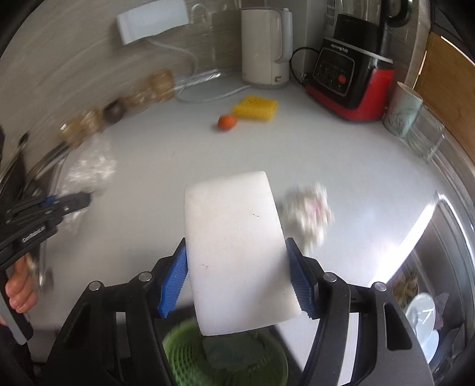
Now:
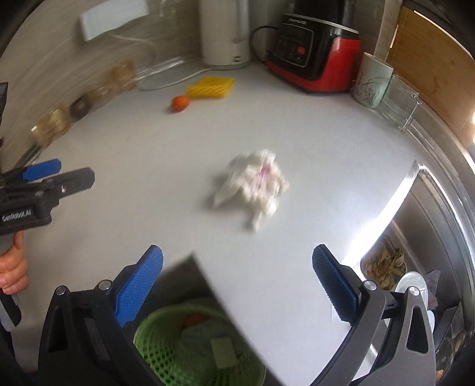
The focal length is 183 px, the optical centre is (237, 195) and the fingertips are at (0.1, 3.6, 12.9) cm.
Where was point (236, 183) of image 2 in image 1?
[293, 215]
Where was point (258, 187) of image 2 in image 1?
[311, 219]
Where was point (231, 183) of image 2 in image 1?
[289, 214]
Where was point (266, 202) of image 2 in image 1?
[316, 232]
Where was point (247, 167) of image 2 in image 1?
[304, 201]
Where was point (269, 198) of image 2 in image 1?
[319, 228]
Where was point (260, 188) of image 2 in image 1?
[312, 219]
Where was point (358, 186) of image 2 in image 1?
[387, 216]
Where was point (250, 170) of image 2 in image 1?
[306, 204]
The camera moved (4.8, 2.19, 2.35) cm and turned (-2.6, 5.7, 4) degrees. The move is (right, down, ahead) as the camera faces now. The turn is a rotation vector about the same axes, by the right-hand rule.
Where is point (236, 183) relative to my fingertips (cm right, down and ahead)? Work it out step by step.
Same point in image 1: (293, 215)
Lens distortion: too large to triangulate
Depth ≈ 18.7 cm
Right of the camera = (x - centre x) · depth / focal length = (236 - 237) · 18.7 / 183 = -0.1 cm
Down from the camera = (y - centre y) · depth / focal length = (183 - 195) · 18.7 / 183 = -1.2 cm
Offset = (right, down, depth) - fingertips = (-0.1, -1.2, 18.7) - (0.1, 3.6, 12.9) = (-0.2, -4.8, 5.8) cm
Would closing now pinch that exact spot? no
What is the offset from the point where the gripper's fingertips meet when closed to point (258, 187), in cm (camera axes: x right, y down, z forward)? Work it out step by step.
Same point in image 1: (311, 219)
Lens distortion: too large to triangulate
Depth ≈ 19.4 cm
Right of the camera = (x - centre x) · depth / focal length = (258 - 237) · 19.4 / 183 = 2.2 cm
Down from the camera = (y - centre y) · depth / focal length = (187 - 195) · 19.4 / 183 = -0.8 cm
Offset = (right, down, depth) - fingertips = (2.2, -0.8, 19.4) - (0.1, 3.6, 12.9) = (2.1, -4.4, 6.5) cm
Would closing now pinch that exact spot? no
